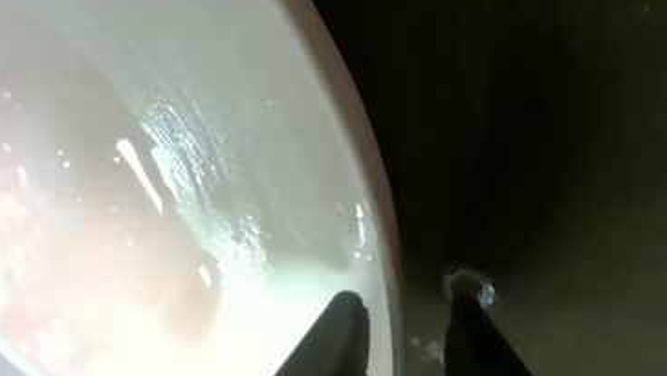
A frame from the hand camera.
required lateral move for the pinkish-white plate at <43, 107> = left
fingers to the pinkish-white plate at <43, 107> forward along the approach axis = 0.05 m
